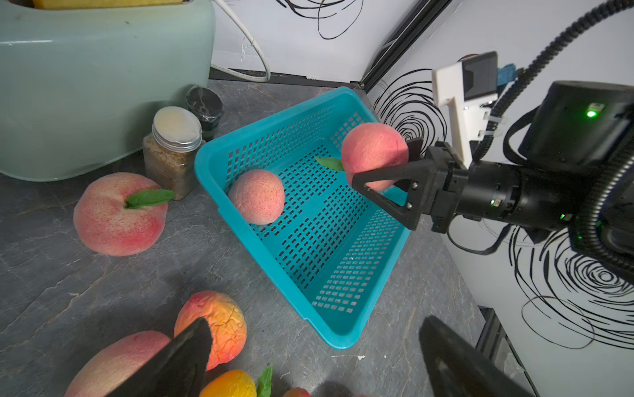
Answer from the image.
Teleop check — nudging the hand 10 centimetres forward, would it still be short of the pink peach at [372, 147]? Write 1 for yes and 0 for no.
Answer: 1
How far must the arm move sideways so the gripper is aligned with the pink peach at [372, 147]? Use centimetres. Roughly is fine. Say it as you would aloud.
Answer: six centimetres to the right
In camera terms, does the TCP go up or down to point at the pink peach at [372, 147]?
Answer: up
